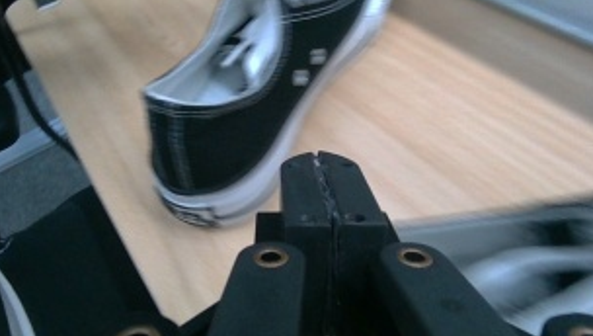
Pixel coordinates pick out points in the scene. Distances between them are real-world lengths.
**Now find how far point <437, 24> is from point <480, 141>.**
115 mm

**Work out which of point <398, 57> and point <123, 34> is closer to the camera.**
point <398, 57>

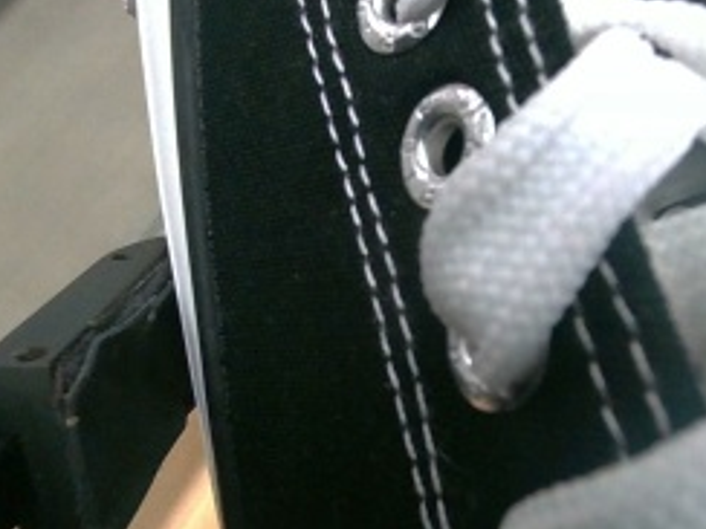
**Now find how far point <13, 166> is from point <62, 209>.**
30 mm

